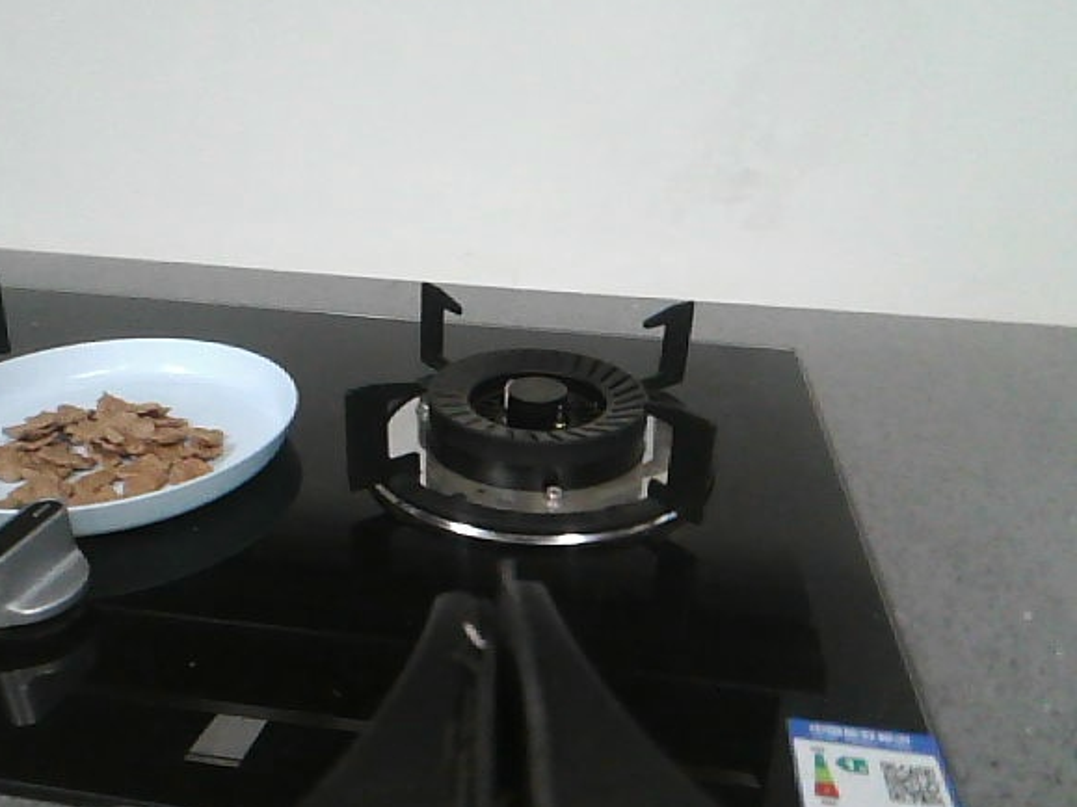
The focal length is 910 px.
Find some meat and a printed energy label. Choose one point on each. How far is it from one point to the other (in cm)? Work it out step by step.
Meat: at (84, 452), depth ≈ 43.8 cm
Printed energy label: at (871, 796), depth ≈ 27.3 cm
Gap across the image ≈ 31.7 cm
Depth gap = 43.8 - 27.3 = 16.5 cm
Straight-line distance = sqrt(gap across the image^2 + depth gap^2) = sqrt(31.7^2 + 16.5^2) = 35.7 cm
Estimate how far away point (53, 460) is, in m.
0.419
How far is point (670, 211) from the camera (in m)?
0.684
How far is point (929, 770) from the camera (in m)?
0.282
